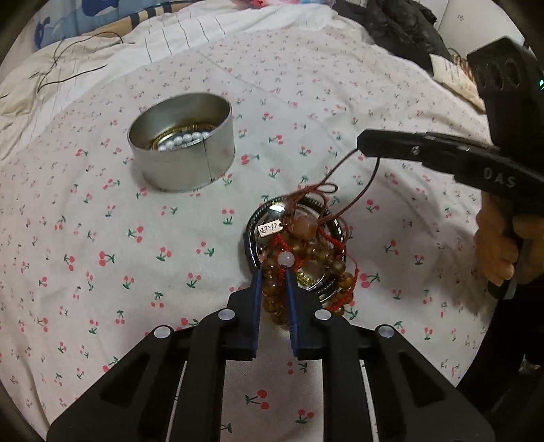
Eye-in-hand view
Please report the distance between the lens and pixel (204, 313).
13.2 cm

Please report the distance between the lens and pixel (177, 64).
28.3 cm

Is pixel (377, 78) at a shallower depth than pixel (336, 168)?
Nope

